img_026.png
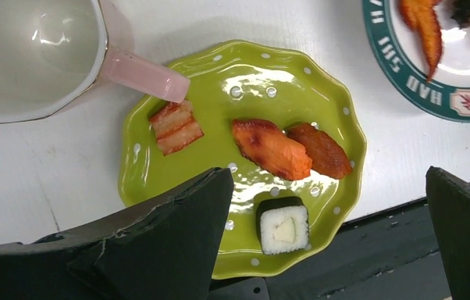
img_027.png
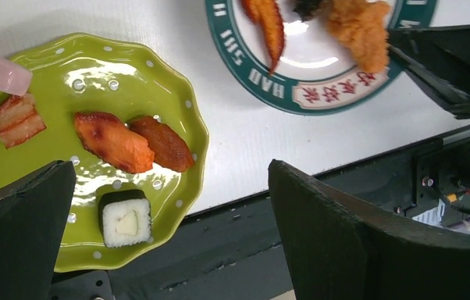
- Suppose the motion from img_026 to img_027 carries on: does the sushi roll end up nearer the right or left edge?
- Left.
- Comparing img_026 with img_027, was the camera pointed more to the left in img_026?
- Yes.
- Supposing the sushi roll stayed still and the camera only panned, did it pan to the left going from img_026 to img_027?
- No.
